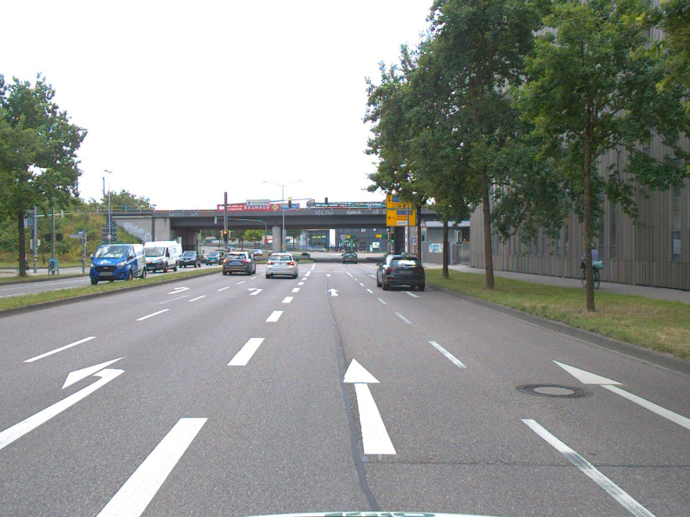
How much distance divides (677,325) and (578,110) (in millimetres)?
5643

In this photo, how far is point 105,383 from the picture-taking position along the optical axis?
805 centimetres

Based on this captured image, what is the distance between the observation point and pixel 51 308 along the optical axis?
1807 cm

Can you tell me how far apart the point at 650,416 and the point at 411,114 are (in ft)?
63.1

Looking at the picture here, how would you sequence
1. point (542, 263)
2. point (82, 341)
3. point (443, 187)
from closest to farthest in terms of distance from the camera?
point (82, 341) < point (443, 187) < point (542, 263)

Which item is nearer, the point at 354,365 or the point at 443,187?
the point at 354,365

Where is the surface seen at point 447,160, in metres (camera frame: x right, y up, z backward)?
(4.05, 3.68, -27.50)

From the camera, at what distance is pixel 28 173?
43.5 metres

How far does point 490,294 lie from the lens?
22434 millimetres

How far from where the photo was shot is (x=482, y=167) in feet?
86.8

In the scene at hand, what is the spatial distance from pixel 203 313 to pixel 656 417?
1248 centimetres

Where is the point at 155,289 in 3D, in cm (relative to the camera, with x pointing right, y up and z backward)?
(-737, -116, -2709)

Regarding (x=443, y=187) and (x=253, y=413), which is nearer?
(x=253, y=413)

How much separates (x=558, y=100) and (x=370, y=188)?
29.0m

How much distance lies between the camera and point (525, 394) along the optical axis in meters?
7.71

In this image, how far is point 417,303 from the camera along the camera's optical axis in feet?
71.3

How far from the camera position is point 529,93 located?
15613 millimetres

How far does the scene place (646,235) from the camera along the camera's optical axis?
28.4 meters

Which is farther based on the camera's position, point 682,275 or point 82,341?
point 682,275

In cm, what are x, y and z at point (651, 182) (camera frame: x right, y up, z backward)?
(698, 164, -1587)

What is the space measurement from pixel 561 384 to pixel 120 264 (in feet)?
101

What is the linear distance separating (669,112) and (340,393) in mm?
11406

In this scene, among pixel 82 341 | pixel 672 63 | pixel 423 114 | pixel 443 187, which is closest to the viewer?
pixel 672 63
